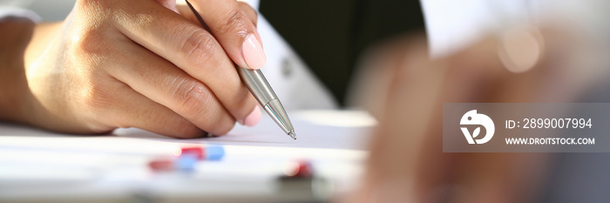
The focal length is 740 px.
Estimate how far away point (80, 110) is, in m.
0.382
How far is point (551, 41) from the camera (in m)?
0.208
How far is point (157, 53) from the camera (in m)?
0.367
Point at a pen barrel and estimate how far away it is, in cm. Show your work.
Position in the image: (257, 85)
Endpoints: (240, 67), (271, 100)
Apparent size = sqrt((271 - 240)**2 + (100 - 67)**2) = 45 px
Actual size ~ 2.2 cm
Distance from the camera = focal length * actual size / apparent size = 740 * 2.2 / 45 = 36.2 cm
